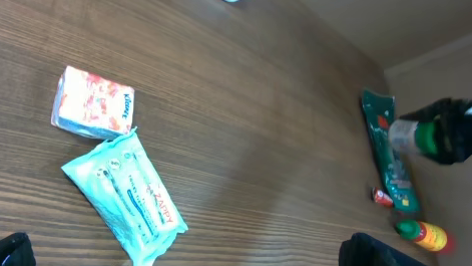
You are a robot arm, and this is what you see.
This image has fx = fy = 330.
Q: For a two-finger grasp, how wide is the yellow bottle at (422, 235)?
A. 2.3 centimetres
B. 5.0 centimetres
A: B
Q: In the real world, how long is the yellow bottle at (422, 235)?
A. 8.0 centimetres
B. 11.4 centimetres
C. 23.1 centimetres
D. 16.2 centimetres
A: B
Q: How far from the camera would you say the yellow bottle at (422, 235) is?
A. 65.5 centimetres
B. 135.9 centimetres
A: A
